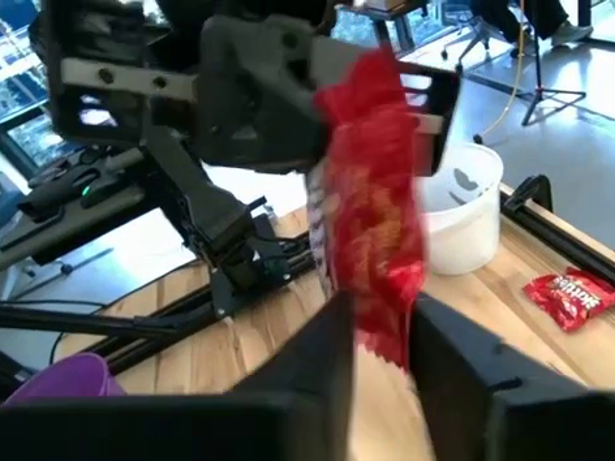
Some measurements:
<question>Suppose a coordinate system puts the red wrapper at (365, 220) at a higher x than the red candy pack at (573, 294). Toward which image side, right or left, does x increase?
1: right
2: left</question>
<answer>2</answer>
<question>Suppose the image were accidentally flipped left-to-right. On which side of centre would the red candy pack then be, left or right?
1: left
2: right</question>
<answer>1</answer>
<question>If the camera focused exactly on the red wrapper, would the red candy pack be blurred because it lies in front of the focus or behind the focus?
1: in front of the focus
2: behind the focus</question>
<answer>2</answer>
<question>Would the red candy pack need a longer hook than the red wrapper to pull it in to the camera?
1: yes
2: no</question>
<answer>1</answer>
